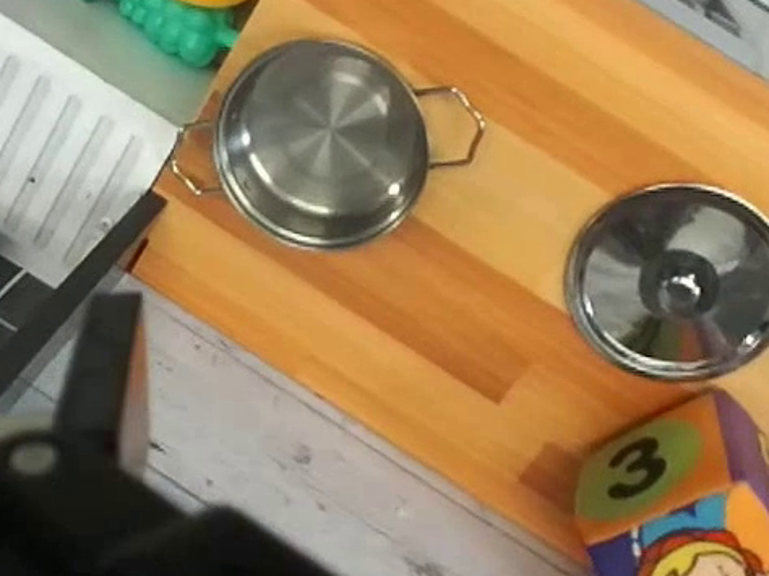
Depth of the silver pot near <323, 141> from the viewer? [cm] About 56.3 centimeters.
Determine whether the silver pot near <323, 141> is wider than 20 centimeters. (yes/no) No.
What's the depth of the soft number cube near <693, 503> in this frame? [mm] About 496 millimeters.
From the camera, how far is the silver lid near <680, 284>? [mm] About 543 millimeters.
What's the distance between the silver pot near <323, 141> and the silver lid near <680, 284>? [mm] About 176 millimeters.
